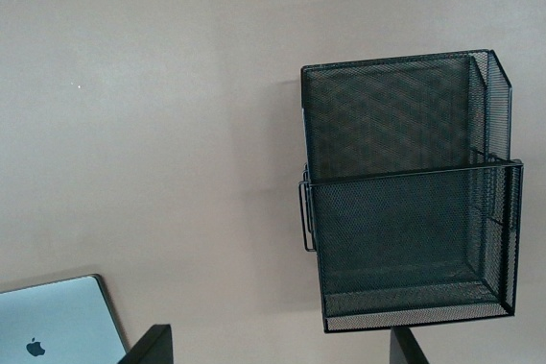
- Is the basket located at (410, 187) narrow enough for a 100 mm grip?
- No.
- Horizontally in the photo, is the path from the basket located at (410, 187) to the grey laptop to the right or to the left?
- Left.
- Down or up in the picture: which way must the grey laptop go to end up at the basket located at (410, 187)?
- Up.
